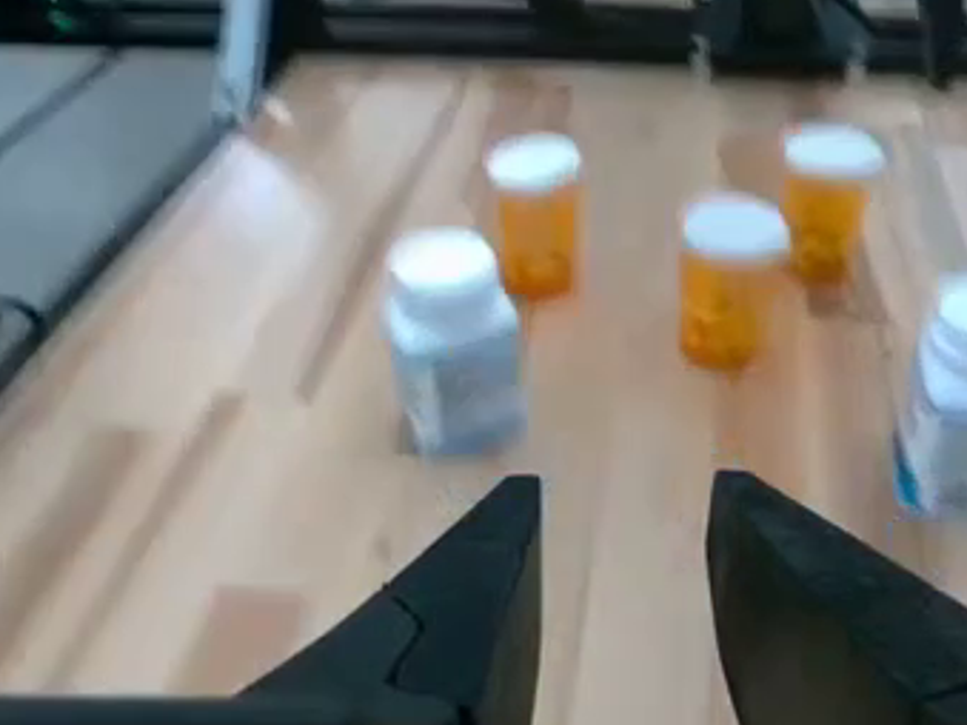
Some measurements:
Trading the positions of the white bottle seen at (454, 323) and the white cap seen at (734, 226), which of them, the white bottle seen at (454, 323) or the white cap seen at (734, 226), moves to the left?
the white cap
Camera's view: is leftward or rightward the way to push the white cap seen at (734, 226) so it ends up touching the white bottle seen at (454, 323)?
leftward
